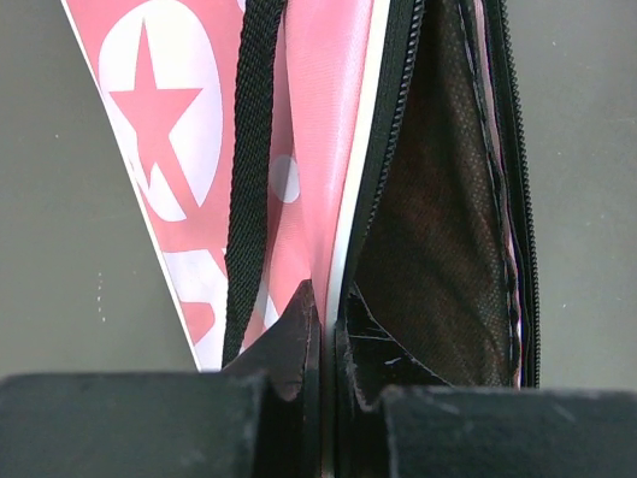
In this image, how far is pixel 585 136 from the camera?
0.289 m

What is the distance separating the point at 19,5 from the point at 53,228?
11.8 cm

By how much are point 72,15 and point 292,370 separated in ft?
0.806

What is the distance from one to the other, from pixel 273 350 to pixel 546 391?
0.210ft

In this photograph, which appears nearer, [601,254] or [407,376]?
[407,376]

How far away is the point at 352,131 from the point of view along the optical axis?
0.104 meters

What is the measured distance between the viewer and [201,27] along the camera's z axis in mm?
219

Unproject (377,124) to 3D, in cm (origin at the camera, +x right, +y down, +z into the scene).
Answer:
(1.3, -2.5, 10.1)

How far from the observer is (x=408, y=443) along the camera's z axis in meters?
0.031

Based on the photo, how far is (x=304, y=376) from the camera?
7.9cm

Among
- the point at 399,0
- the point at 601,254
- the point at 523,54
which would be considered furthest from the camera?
the point at 601,254

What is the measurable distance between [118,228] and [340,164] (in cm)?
19.8

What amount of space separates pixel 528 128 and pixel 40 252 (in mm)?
294

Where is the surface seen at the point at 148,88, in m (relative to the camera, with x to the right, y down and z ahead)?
(-0.084, -0.075, 0.233)

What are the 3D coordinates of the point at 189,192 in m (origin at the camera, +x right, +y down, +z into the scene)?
(-0.067, -0.024, 0.244)

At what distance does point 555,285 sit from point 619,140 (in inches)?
3.97

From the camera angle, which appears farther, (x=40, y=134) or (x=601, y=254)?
(x=601, y=254)

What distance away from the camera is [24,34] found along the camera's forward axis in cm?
24.7

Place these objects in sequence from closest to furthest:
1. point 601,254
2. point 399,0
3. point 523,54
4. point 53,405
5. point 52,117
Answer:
point 53,405, point 399,0, point 52,117, point 523,54, point 601,254

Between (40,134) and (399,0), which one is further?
(40,134)

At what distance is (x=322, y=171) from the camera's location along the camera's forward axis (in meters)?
0.110

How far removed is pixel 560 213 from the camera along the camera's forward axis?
293mm

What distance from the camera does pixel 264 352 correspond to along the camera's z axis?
0.090 metres
